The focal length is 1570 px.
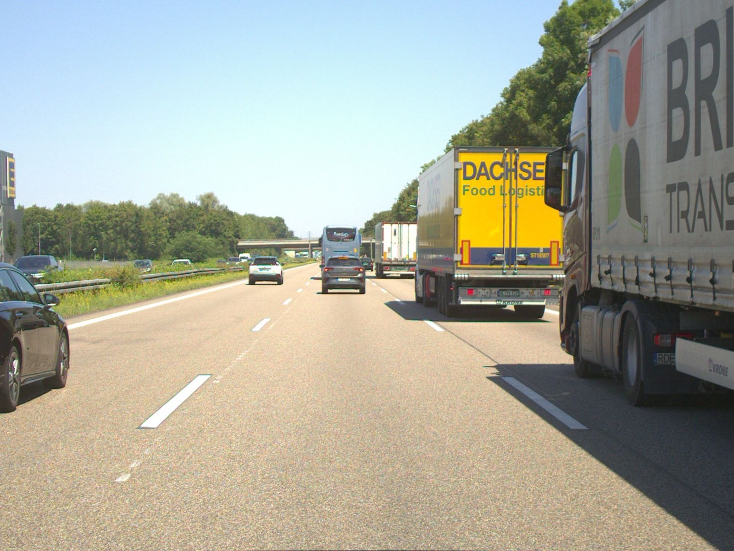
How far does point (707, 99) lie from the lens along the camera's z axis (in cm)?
1286

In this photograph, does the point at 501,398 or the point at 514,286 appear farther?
the point at 514,286

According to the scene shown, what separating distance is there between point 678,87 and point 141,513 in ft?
22.9

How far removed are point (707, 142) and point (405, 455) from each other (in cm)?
367

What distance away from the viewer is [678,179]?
46.1 ft

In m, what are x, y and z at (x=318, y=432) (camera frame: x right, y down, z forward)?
(-0.41, 1.34, 13.49)

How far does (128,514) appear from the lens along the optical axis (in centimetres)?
932

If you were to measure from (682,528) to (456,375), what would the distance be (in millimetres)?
11068

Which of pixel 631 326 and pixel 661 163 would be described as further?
pixel 631 326

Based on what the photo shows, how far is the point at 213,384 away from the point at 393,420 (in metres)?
4.49

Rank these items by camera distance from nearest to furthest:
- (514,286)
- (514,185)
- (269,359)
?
(269,359)
(514,185)
(514,286)

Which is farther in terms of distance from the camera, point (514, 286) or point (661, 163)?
point (514, 286)

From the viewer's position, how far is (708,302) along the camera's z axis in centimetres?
1294

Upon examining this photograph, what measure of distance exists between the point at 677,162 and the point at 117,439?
17.9 ft

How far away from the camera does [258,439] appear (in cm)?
1293

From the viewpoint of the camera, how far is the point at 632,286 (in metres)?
16.4

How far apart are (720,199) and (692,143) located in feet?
4.04

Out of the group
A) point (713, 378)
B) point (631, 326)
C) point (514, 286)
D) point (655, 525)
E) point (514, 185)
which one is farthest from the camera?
point (514, 286)

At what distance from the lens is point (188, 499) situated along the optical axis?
9.80 meters

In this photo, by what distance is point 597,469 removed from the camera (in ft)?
36.8

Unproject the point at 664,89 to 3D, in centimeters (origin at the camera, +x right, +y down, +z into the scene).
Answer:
(277, -172, 1468)

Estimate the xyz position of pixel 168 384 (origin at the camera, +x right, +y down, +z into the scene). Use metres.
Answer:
(-2.34, 1.27, 18.47)

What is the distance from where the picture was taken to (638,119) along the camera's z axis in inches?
621
